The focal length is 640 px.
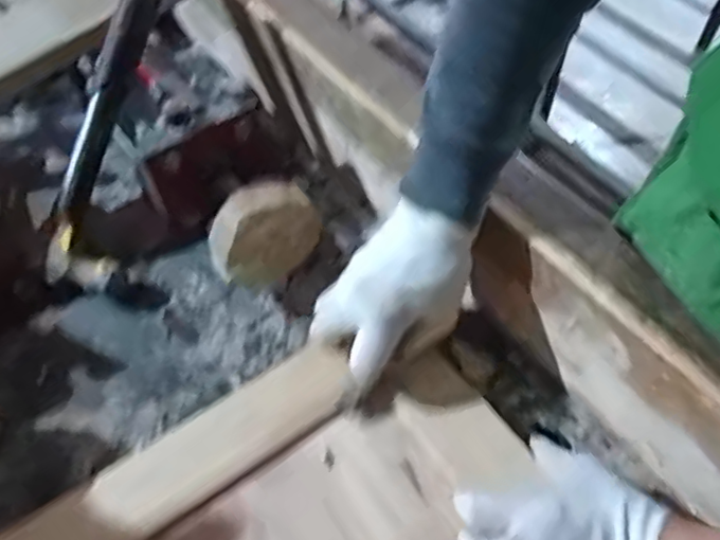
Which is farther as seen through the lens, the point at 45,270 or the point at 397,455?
the point at 45,270

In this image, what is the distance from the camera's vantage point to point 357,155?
23.53 inches

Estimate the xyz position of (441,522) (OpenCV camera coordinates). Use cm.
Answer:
(5.6, 17.4, 43.6)

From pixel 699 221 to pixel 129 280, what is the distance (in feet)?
1.494

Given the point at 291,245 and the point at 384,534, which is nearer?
the point at 384,534

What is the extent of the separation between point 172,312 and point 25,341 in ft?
0.384

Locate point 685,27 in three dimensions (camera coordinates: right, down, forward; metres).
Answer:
(0.956, -0.711, 1.875)

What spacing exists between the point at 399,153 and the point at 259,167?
0.179 metres

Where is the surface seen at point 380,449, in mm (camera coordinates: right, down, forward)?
(15, 132, 468)

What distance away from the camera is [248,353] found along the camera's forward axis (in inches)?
21.27

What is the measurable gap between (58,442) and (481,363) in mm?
335

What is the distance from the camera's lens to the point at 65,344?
0.541 m

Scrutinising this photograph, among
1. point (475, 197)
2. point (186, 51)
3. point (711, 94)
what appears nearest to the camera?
point (711, 94)

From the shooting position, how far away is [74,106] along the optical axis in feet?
2.362

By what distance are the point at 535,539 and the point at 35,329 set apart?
42.6cm

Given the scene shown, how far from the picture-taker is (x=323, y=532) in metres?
0.438

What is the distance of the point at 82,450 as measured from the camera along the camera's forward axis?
48.7 cm

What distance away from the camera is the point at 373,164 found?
23.05 inches

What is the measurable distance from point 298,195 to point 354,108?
10.1 cm

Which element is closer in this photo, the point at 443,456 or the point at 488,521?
the point at 488,521

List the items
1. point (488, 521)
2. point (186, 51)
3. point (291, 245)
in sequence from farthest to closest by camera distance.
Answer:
1. point (186, 51)
2. point (291, 245)
3. point (488, 521)

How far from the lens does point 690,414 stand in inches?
15.95

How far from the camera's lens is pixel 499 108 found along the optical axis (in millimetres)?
403
